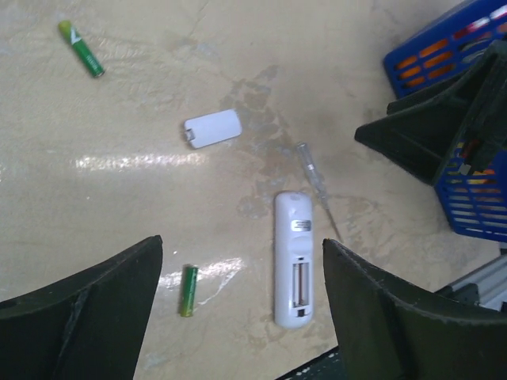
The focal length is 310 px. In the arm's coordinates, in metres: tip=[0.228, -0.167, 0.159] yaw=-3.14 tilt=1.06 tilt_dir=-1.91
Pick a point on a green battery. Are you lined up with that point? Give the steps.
Green battery: at (67, 31)
Going straight down, the gripper lands at: (161, 237)
Gap right in the image ≈ -0.082 m
Gap up in the image ≈ 0.155 m
Image right, in the arm's axes = (cos(yaw), sin(yaw)) = (cos(-3.14), sin(-3.14)) = (-1.000, -0.002)
Image up, in the arm's axes = (-sin(yaw), cos(yaw)) = (0.002, -1.000)
Move = gap right × image right + gap up × image up = -0.082 × (-1.000, -0.002) + 0.155 × (0.002, -1.000) = (0.082, -0.155) m
Target = tip + move = (0.228, -0.167) + (0.082, -0.155) = (0.310, -0.322) m
Length of the move = √(0.082² + (-0.155)²) = 0.175 m
Lined up (within 0.02 m)? 0.175 ≥ 0.02, so no
